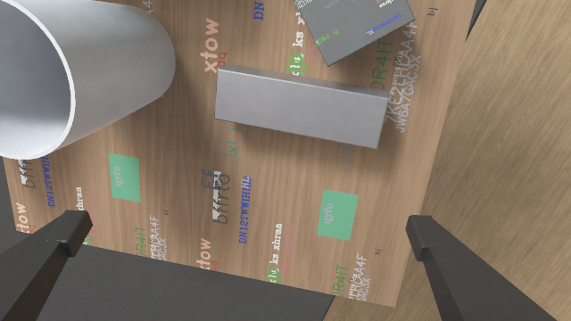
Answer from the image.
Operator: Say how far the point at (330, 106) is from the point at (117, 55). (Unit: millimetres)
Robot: 123 millimetres
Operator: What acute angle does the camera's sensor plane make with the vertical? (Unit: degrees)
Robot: 67 degrees
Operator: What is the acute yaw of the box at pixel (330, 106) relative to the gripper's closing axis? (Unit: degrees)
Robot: 7 degrees
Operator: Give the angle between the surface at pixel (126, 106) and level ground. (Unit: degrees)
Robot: 88 degrees
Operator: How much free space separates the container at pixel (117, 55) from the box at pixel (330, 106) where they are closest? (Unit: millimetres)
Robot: 38 millimetres
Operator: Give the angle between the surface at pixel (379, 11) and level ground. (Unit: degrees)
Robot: 0 degrees
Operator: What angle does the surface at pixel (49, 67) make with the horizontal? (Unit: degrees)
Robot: 87 degrees
